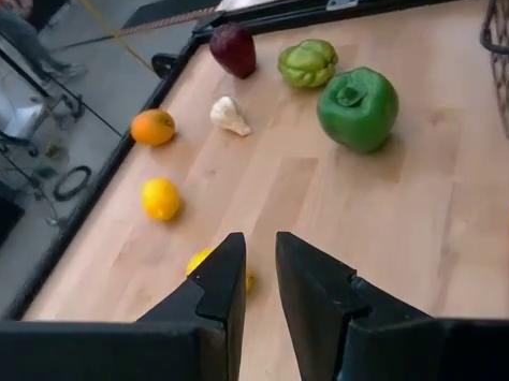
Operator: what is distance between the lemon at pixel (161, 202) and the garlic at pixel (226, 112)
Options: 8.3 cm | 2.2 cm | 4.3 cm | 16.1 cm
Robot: 16.1 cm
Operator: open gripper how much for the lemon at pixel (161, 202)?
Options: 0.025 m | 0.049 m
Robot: 0.049 m
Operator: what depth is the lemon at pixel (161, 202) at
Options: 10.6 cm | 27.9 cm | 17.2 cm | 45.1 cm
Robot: 45.1 cm
